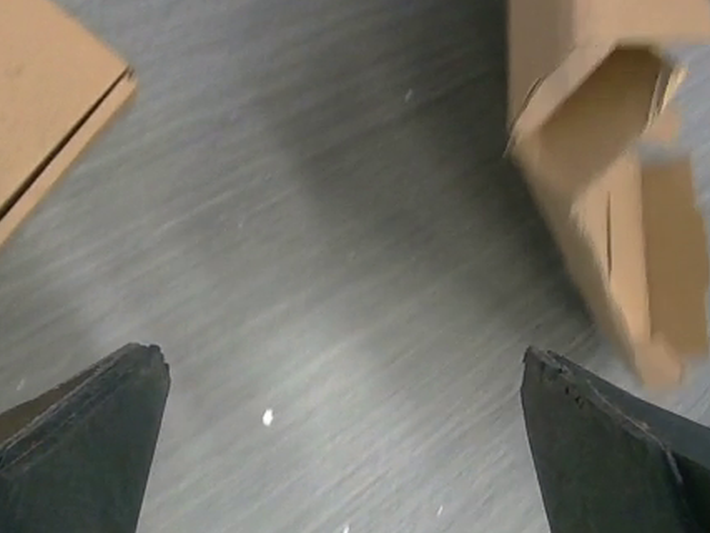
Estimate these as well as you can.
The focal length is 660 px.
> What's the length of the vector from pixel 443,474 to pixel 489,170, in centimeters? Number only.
15.8
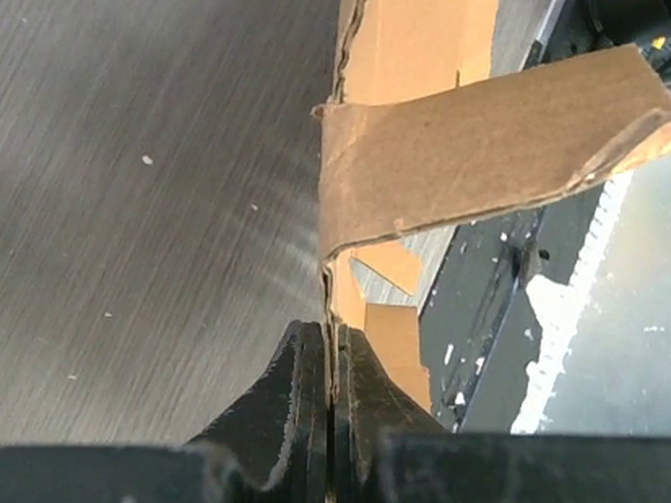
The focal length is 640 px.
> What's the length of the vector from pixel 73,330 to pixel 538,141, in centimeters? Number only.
29.2
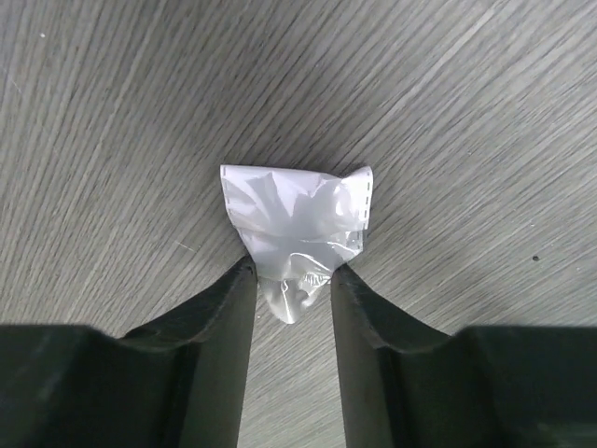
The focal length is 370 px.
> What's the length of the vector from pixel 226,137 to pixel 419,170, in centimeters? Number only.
6.5
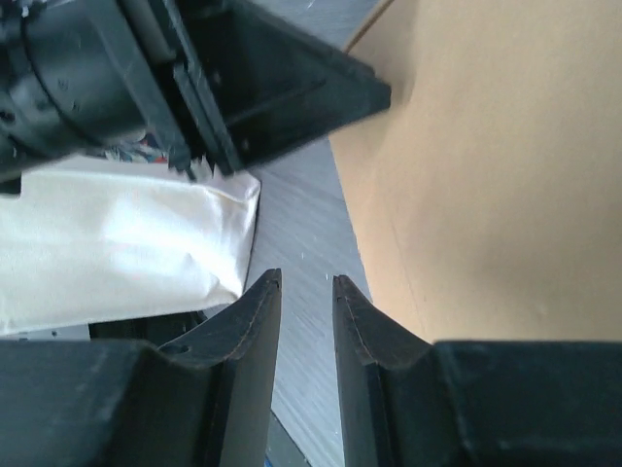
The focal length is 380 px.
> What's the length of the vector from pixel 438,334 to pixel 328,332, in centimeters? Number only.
13.2
